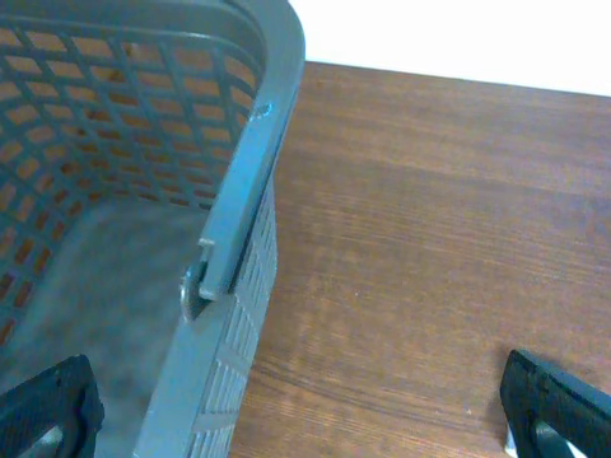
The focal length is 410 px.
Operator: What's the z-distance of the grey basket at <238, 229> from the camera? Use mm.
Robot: 155mm
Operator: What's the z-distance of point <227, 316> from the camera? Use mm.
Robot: 149mm
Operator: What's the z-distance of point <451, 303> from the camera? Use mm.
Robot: 415mm
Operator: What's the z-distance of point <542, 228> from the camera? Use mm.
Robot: 442mm
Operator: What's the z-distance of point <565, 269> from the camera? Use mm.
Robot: 421mm
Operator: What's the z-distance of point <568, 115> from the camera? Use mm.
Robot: 504mm
